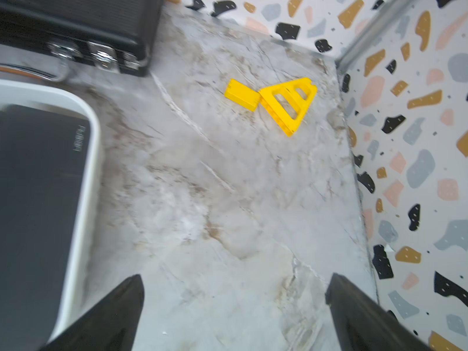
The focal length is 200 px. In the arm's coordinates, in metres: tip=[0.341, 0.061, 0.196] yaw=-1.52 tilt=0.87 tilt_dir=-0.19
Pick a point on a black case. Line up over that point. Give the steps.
Black case: pixel (27, 25)
Spot straight below the gripper: (200, 267)
Error right in the picture ≈ -0.228 m
Error up in the picture ≈ 0.249 m
Picture right, in the arm's axes = (cos(yaw), sin(yaw)) = (cos(-1.52), sin(-1.52)) = (0.051, -0.999)
Picture up, in the arm's axes = (-sin(yaw), cos(yaw)) = (0.999, 0.051)
Move = error right * picture right + error up * picture up = -0.228 * (0.051, -0.999) + 0.249 * (0.999, 0.051) = (0.237, 0.240) m
New position = tip + move = (0.341, 0.061) + (0.237, 0.240) = (0.578, 0.301) m
Distance to move = sqrt(0.237^2 + 0.240^2) = 0.337 m
Lined up before the move (within 0.02 m)? 0.337 >= 0.02, so no
